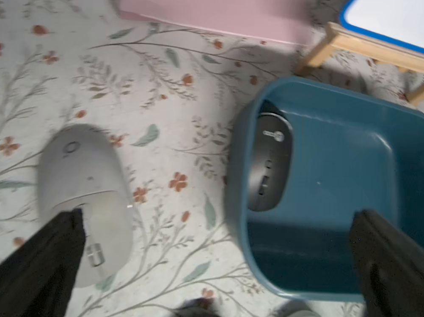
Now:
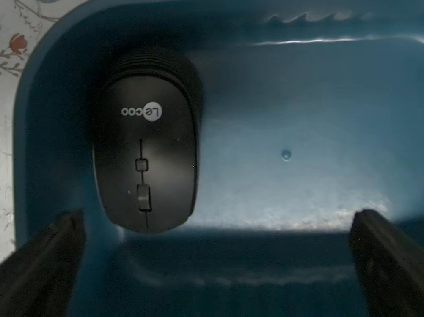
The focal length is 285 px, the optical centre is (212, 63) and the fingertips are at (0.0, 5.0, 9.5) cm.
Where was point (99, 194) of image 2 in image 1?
[248, 178]
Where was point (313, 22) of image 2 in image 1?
[341, 113]
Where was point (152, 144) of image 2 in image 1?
[275, 154]
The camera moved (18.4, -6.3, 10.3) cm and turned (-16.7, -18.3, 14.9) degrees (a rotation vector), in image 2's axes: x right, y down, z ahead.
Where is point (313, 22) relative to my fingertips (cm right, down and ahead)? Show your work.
Match in image 1: (341, 113)
Lens distortion: small
Corrected for the turn = (341, 113) rotated by (16.7, 18.3, -14.9) degrees = (476, -27)
Parallax in x = 476 − 313 = 163 px
Pixels from centre = 476 − 212 = 264 px
Depth = (focal length × move right − pixels from centre × move ahead) ÷ parallax = (285 × 18.4 − 264 × 10.3) ÷ 163 = (5244 − 2719.2) ÷ 163 = 2524.8 ÷ 163 = 15.5 cm
Right of the camera = (x − centre x) × depth ÷ focal length = (313 − 212) × 15.5 ÷ 285 = 5.5 cm
Down from the camera = (y − centre y) × depth ÷ focal length = (22 − 63) × 15.5 ÷ 285 = -2.2 cm
Offset = (right, down, depth) − fingertips = (5.5, -2.2, 15.5) − (0.0, 5.0, 9.5) = (5.5, -7.2, 6.0) cm
Would closing now pinch that exact spot? no
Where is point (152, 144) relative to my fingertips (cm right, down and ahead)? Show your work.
Match in image 1: (275, 154)
Lens distortion: small
Corrected for the turn = (275, 154) rotated by (16.7, 18.3, -14.9) degrees = (389, 41)
Parallax in x = 389 − 152 = 237 px
Pixels from centre = 389 − 212 = 177 px
Depth = (focal length × move right − pixels from centre × move ahead) ÷ parallax = (285 × 18.4 − 177 × 10.3) ÷ 237 = (5244 − 1823.1) ÷ 237 = 3420.9 ÷ 237 = 14.4 cm
Right of the camera ≈ -3.0 cm
Down from the camera ≈ 3.9 cm
Offset = (right, down, depth) − fingertips = (-3.0, 3.9, 14.4) − (0.0, 5.0, 9.5) = (-3.0, -1.1, 4.9) cm
Would closing now pinch that exact spot? no
